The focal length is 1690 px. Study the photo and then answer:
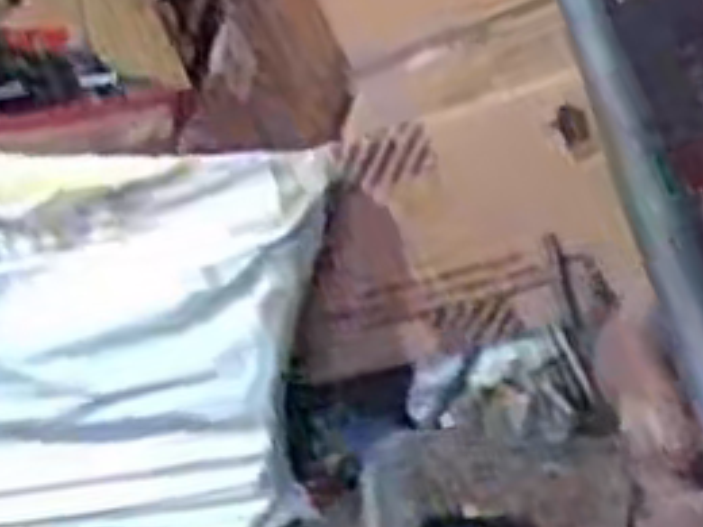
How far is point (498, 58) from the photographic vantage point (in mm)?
1727

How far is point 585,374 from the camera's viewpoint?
118.3 centimetres

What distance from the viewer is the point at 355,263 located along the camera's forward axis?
128.1cm

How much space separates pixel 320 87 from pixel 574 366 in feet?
1.84

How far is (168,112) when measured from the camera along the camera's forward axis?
4.867 ft

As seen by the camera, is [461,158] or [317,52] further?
[317,52]

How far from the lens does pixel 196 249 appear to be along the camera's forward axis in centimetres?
118.7

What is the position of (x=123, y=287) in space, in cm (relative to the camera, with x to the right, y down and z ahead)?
(-15.7, 1.7, 116.4)

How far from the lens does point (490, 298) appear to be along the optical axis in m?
1.33

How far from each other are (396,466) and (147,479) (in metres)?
0.42

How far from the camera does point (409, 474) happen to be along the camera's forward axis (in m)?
0.90

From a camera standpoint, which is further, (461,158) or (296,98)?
(296,98)

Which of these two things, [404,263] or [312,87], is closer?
[404,263]

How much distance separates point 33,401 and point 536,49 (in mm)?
744

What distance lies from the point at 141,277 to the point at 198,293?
0.135ft

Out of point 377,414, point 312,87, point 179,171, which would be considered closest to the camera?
point 179,171

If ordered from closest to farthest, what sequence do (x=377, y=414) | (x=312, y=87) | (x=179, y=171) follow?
(x=179, y=171) < (x=377, y=414) < (x=312, y=87)

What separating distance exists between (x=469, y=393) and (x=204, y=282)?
0.29 meters

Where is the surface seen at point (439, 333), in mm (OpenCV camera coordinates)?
(68, 55, 1351)

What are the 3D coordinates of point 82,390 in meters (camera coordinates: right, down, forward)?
(-0.191, 0.091, 1.201)

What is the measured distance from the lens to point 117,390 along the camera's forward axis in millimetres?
1210

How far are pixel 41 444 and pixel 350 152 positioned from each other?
312 millimetres

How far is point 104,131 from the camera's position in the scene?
1340mm
